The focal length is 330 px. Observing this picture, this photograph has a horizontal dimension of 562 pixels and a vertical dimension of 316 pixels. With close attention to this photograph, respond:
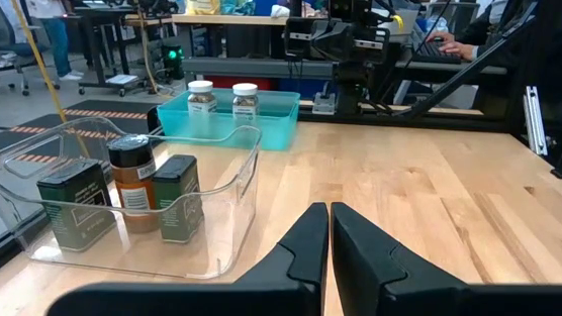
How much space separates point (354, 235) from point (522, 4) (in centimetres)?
80.0

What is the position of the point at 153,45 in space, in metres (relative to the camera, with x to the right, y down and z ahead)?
(-1.833, -1.613, 4.818)

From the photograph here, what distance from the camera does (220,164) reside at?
0.568 m

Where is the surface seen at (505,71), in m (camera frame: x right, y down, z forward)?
(0.491, -0.190, 0.689)

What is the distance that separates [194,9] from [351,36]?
202.4 cm

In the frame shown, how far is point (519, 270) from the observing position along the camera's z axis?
0.331 meters

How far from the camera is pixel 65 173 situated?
35.1 centimetres

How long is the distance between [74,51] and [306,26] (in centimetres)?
507.8

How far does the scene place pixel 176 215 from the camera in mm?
298

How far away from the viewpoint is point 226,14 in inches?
92.33

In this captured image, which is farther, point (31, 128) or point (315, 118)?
point (31, 128)

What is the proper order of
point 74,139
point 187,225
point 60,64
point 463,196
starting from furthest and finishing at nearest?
point 60,64, point 463,196, point 74,139, point 187,225

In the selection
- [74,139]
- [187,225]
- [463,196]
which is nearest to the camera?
[187,225]

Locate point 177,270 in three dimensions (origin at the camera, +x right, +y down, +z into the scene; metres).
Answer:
(-0.106, 0.115, 0.337)

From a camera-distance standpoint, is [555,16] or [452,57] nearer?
[555,16]

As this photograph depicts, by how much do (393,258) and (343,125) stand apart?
0.699 meters

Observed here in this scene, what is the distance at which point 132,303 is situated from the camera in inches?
1.41

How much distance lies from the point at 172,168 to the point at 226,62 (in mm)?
2150

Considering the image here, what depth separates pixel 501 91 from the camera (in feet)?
2.338

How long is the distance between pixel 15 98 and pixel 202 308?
5.068m

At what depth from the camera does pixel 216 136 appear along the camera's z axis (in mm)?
624

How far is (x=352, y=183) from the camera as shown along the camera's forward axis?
0.505 m

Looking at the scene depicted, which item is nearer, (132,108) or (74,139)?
(74,139)
